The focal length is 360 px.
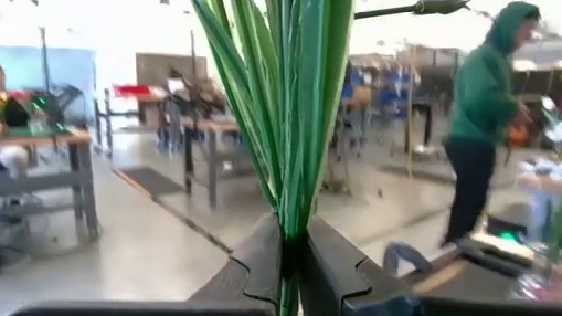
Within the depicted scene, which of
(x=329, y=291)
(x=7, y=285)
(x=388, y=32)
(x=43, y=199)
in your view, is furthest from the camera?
(x=388, y=32)

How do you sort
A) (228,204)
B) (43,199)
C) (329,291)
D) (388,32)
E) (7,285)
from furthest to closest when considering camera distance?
(388,32) > (228,204) > (43,199) > (7,285) > (329,291)

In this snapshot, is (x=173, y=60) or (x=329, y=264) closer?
(x=329, y=264)

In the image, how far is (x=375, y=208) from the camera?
378.0cm

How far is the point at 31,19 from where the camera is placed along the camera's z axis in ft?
11.355

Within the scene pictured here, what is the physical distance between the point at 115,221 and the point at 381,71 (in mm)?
3868

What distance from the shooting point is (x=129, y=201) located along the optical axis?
4.132 metres

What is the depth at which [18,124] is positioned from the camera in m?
2.778

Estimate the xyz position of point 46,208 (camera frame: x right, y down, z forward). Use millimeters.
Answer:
(-2148, 460, 3105)

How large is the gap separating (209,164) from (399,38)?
3.049 metres

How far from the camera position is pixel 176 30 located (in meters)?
4.405

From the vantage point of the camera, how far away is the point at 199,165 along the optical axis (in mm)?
4444

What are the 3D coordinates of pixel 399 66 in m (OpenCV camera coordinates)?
(1.592, -1.232, 5.019)

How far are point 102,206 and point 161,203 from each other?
0.672 metres

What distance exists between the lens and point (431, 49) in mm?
4955

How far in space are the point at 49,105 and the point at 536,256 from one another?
11.452 feet

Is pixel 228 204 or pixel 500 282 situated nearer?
pixel 500 282

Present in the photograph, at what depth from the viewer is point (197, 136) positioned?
4.368 meters

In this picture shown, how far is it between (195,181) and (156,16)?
6.717 ft

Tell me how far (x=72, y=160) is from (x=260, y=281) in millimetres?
3542

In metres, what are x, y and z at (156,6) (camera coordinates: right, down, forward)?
(-1.482, -1.798, 4.189)

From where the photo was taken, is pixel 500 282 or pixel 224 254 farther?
pixel 224 254

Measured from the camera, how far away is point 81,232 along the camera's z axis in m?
3.249
